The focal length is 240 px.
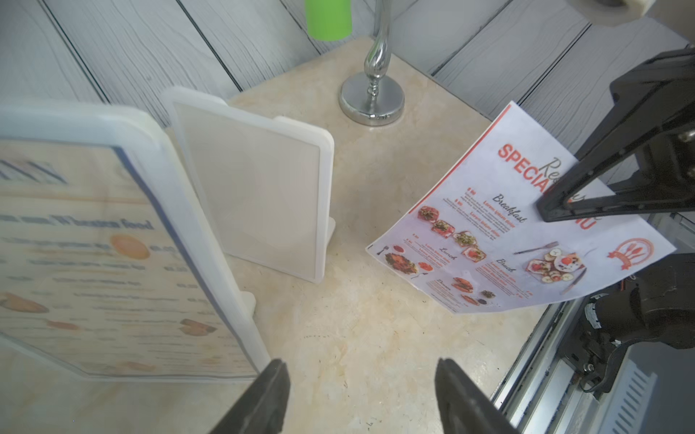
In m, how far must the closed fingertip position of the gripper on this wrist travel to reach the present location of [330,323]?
0.256

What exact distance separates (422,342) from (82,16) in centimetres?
63.7

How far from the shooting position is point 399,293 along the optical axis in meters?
0.367

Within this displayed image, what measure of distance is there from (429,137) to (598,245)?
0.404 m

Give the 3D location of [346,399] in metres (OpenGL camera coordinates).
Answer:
(-0.011, -0.197, -0.302)

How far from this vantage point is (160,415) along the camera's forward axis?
27.7 centimetres

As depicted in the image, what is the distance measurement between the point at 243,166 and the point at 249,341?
158mm

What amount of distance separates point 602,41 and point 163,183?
68.5 cm

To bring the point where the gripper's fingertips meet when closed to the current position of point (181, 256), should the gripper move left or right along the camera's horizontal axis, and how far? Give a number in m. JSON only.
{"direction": "left", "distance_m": 0.103}

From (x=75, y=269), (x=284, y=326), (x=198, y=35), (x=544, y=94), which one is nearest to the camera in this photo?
(x=75, y=269)

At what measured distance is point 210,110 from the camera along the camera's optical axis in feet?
0.697

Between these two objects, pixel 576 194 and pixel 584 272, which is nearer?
pixel 576 194

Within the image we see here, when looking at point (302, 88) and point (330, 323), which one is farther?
point (302, 88)

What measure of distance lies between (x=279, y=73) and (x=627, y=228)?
0.647 m

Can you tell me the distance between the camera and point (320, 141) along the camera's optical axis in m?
0.212

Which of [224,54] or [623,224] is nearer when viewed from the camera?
[623,224]

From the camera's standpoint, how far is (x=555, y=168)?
153 mm

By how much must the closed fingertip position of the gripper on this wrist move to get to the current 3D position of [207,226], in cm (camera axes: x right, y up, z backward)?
(-8.5, 5.2, -4.3)

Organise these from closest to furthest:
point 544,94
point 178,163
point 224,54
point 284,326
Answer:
point 178,163
point 284,326
point 224,54
point 544,94

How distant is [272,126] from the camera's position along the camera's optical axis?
21.0 cm

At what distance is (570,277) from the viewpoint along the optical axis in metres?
0.189

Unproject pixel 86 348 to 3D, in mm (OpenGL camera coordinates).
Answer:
(-251, -103, -225)

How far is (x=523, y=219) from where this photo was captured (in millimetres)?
175

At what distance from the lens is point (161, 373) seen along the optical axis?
0.893ft

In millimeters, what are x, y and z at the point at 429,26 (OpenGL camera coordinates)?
(184, 479, -610)

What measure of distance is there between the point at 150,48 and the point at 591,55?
0.778 metres

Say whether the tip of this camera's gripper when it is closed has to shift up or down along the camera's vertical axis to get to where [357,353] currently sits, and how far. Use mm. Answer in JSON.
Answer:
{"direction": "down", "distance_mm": 104}
